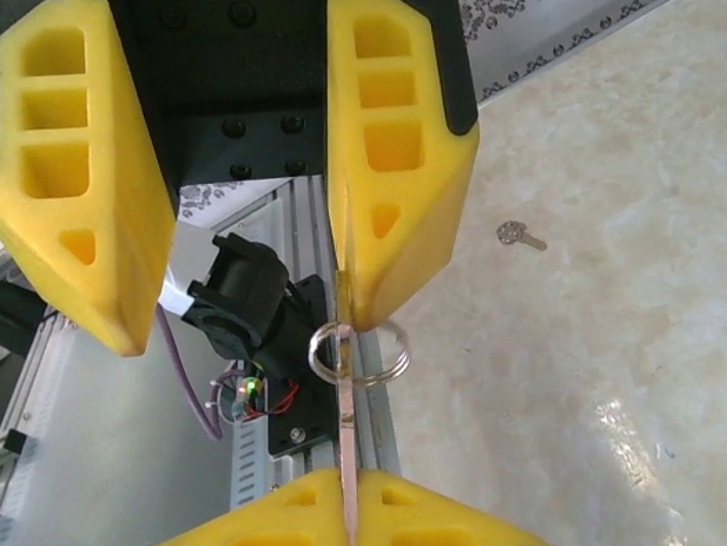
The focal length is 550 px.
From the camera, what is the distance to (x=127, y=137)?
0.102m

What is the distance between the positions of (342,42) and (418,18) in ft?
0.054

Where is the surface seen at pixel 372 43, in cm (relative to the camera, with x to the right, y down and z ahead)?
(0.2, -4.6, 11.1)

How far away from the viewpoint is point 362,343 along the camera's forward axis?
1.650 feet

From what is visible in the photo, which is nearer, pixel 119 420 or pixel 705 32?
pixel 705 32

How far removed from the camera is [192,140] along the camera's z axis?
149 mm

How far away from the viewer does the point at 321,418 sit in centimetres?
46.9

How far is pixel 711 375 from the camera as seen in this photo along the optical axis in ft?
1.125

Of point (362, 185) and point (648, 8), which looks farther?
point (648, 8)

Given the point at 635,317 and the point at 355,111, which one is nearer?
the point at 355,111

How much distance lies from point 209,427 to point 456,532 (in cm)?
48.8

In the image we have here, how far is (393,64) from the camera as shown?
10.3 cm

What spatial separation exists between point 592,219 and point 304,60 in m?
0.384

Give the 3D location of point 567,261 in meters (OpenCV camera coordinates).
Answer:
(0.166, -0.009, 0.449)

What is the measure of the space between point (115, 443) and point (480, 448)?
1.461ft

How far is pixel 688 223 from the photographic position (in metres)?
0.415

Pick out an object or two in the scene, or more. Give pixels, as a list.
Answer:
- key (346, 434)

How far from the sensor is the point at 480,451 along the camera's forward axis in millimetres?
388
